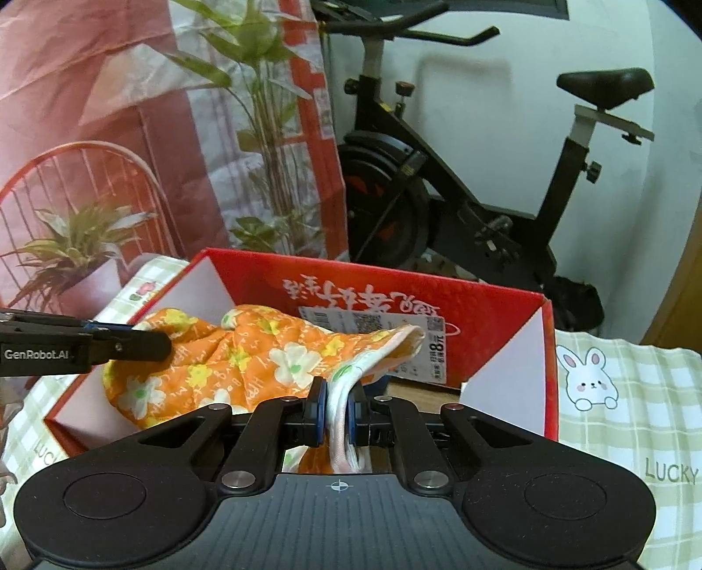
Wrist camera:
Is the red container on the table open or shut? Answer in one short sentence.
The red container is open.
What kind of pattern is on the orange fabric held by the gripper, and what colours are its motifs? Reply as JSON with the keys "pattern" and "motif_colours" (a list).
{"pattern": "floral", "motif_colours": ["white", "yellow"]}
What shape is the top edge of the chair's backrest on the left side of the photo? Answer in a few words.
A rounded arch
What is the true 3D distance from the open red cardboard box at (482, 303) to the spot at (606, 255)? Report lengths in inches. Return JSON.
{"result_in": 39.9}
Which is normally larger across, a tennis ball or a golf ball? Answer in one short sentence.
A tennis ball is normally larger across than a golf ball.
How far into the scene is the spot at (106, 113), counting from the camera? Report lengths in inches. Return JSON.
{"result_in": 15.9}
